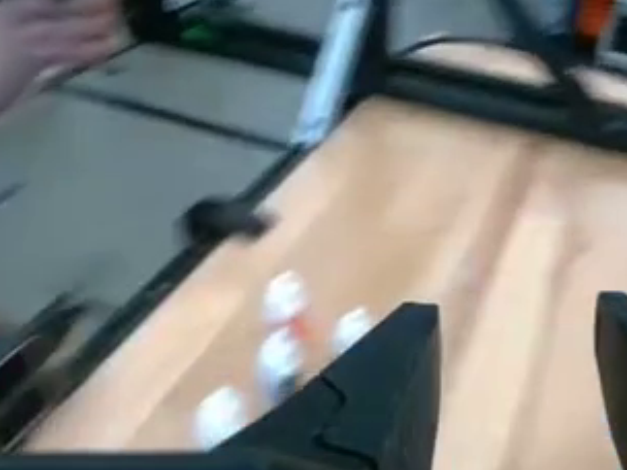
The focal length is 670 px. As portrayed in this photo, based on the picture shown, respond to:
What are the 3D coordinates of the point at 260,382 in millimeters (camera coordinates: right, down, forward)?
(-26, 81, 385)

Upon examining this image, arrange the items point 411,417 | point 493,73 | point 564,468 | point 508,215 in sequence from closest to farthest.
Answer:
point 411,417
point 564,468
point 508,215
point 493,73

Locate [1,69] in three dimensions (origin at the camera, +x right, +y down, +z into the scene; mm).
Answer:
(-296, -163, 714)

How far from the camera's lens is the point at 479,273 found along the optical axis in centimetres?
44.7

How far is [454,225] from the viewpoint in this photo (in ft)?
1.61

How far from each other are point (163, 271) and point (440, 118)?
0.29 meters

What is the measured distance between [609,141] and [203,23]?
43.4 centimetres

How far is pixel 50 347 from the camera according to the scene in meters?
0.37

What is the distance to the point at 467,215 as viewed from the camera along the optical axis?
19.63 inches

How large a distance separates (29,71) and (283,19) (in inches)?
9.95

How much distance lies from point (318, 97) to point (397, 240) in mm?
174

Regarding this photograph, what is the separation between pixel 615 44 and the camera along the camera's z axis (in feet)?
6.62

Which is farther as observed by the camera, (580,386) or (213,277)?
(213,277)

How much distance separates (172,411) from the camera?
1.225ft

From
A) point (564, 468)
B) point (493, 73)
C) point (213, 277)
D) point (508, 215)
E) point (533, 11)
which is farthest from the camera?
point (493, 73)

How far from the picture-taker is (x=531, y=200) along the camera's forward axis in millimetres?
511

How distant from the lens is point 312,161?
56.3cm

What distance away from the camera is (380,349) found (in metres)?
0.08

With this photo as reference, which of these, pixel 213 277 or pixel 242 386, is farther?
pixel 213 277

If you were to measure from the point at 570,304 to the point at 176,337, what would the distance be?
245 mm

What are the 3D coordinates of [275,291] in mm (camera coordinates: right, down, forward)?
(-19, 31, 380)

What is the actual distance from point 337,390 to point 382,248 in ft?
1.32

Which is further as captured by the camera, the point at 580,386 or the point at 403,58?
the point at 403,58
